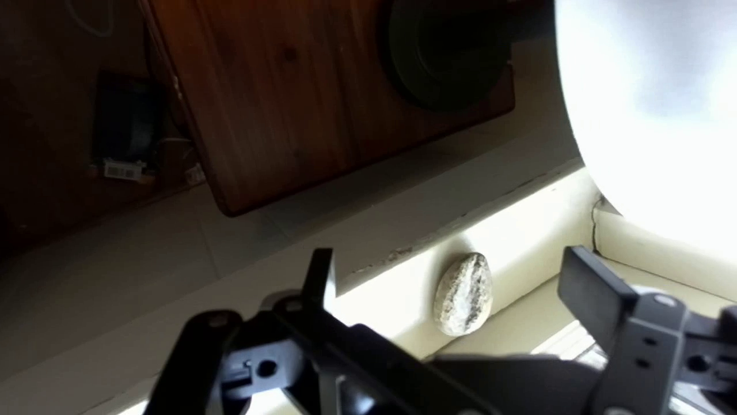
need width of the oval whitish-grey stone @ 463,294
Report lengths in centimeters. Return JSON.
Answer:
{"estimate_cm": 3.9}
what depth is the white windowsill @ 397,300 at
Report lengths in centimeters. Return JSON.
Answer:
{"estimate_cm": 28.1}
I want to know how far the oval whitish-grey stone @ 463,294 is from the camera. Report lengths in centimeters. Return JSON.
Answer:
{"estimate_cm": 27.2}
